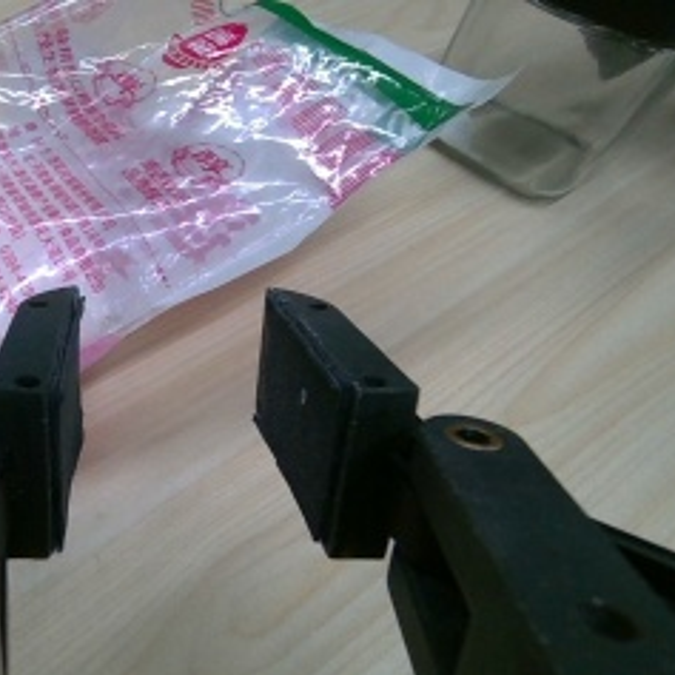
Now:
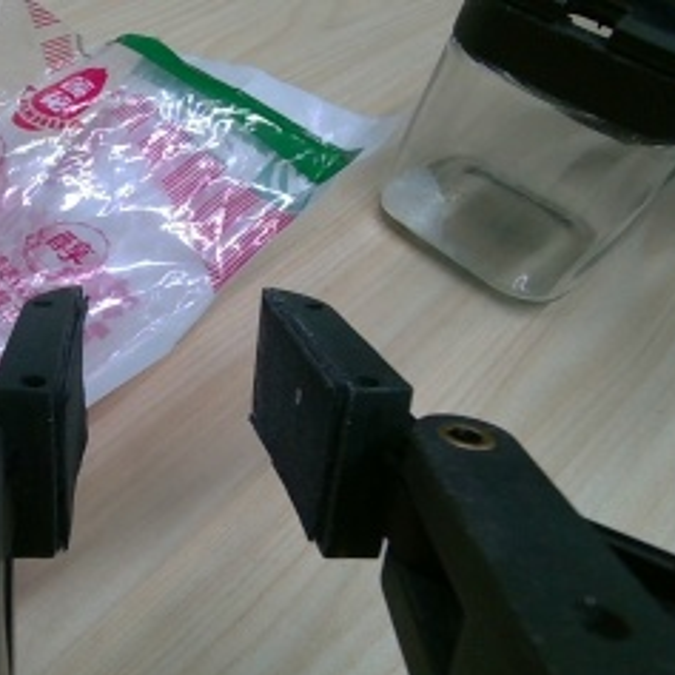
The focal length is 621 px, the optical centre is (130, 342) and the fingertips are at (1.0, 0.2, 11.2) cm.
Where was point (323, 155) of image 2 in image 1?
[436, 108]
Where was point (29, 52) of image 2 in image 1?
[179, 6]
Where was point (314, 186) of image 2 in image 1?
[426, 133]
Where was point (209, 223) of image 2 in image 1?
[330, 155]
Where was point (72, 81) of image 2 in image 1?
[216, 32]
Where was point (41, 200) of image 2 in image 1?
[186, 124]
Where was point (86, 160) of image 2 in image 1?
[226, 97]
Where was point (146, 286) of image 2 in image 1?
[275, 199]
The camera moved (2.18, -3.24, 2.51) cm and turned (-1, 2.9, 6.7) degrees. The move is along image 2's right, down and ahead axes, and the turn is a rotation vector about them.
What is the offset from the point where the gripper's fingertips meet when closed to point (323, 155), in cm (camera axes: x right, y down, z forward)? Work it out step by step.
Same point in image 1: (436, 108)
Lens distortion: small
Corrected for the turn = (436, 108) rotated by (1, -2.9, -6.7) degrees = (371, 69)
Parallax in y = 69 − 155 = -86 px
Pixels from centre = 69 − 342 = -273 px
Depth = (focal length × move down − pixels from centre × move ahead) ÷ parallax = (621 × (-3.24) − (-273) × 2.51) ÷ (-86) = (-2012.04 − (-685.23)) ÷ (-86) = -1326.81 ÷ (-86) = 15.4 cm
Right of the camera = (x − centre x) × depth ÷ focal length = (323 − 130) × 15.4 ÷ 621 = 4.8 cm
Down from the camera = (y − centre y) × depth ÷ focal length = (155 − 342) × 15.4 ÷ 621 = -4.6 cm
Offset = (right, down, depth) − fingertips = (4.8, -4.6, 15.4) − (1.0, 0.2, 11.2) = (3.8, -4.8, 4.2) cm
If I closed now, would that point be between the fingertips? no
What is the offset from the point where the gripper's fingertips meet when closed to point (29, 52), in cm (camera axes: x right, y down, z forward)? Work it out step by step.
Same point in image 1: (179, 6)
Lens distortion: small
Corrected for the turn = (179, 6) rotated by (1, -2.9, -6.7) degrees = (107, -9)
Parallax in x = 107 − 29 = 78 px
Pixels from centre = 107 − 130 = -23 px
Depth = (focal length × move right − pixels from centre × move ahead) ÷ parallax = (621 × 2.18 − (-23) × 2.51) ÷ 78 = (1353.78 − (-57.73)) ÷ 78 = 1411.51 ÷ 78 = 18.1 cm
Right of the camera = (x − centre x) × depth ÷ focal length = (29 − 130) × 18.1 ÷ 621 = -2.9 cm
Down from the camera = (y − centre y) × depth ÷ focal length = (52 − 342) × 18.1 ÷ 621 = -8.5 cm
Offset = (right, down, depth) − fingertips = (-2.9, -8.5, 18.1) − (1.0, 0.2, 11.2) = (-3.9, -8.7, 6.9) cm
If I closed now, would that point be between the fingertips? no
